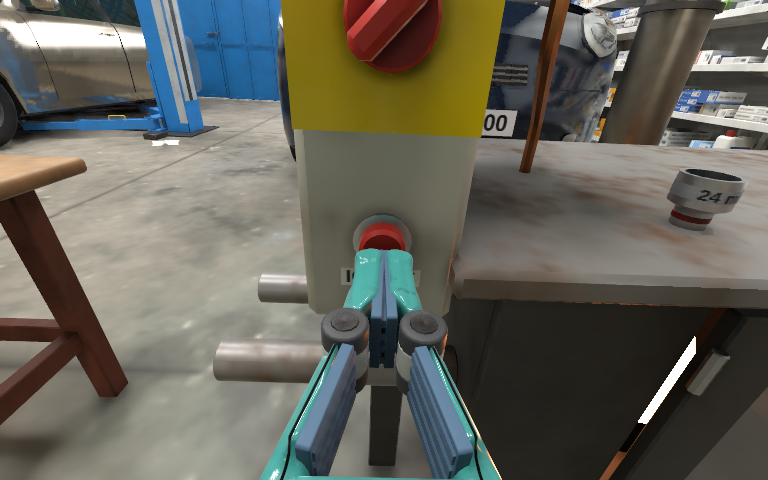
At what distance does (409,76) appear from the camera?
138mm

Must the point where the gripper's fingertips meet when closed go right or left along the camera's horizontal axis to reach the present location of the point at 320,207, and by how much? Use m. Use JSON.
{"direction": "left", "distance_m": 0.033}

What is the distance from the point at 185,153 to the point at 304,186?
2873 mm

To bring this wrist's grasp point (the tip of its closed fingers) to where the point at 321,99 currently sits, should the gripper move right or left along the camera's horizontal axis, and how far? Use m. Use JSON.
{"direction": "left", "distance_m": 0.027}

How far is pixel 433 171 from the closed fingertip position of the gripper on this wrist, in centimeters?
6.5

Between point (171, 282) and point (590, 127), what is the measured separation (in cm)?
194.2

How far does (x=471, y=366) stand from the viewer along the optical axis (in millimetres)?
285

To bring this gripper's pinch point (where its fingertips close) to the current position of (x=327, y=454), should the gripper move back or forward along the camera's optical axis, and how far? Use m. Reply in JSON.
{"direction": "back", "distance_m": 0.057}

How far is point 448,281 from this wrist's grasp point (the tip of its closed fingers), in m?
0.068

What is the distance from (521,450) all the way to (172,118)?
382.1 cm

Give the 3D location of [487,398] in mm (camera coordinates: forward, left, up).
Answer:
(269, -87, -133)

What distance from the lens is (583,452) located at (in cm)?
30.5

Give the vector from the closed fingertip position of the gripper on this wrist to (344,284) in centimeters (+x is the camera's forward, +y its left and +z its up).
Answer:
(5.5, 2.3, -0.5)

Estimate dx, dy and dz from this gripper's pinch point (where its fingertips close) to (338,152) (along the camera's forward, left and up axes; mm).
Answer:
(19, 21, 63)

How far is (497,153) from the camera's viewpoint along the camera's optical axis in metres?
0.428

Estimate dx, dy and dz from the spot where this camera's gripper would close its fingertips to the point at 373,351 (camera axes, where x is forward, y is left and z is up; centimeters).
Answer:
(-2.5, 0.3, -1.7)

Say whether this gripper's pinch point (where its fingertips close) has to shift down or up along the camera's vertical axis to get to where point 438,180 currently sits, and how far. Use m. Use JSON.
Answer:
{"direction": "up", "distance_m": 0.051}

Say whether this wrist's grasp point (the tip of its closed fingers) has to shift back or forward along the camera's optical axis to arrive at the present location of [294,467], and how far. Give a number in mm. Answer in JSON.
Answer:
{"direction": "back", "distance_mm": 66}

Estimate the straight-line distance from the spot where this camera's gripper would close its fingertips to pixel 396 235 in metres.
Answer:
0.035

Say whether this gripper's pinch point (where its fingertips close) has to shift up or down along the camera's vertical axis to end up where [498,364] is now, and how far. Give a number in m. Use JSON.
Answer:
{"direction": "down", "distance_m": 0.076}
